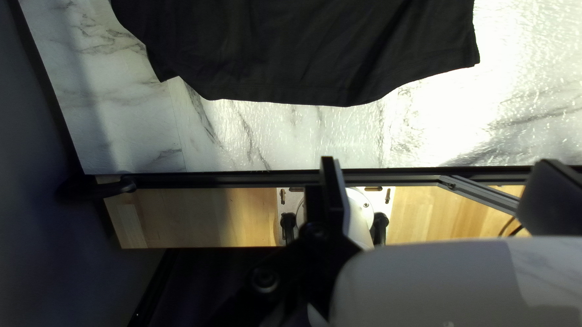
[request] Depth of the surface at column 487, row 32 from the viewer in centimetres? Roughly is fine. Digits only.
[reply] 40
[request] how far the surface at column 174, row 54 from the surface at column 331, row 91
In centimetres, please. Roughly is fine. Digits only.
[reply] 20
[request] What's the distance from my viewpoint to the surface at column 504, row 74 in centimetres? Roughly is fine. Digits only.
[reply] 43
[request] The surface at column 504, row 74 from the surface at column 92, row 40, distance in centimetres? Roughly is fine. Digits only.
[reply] 52
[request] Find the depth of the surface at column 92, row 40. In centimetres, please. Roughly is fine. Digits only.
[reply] 41
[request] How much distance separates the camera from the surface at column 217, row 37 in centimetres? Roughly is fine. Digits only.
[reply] 40
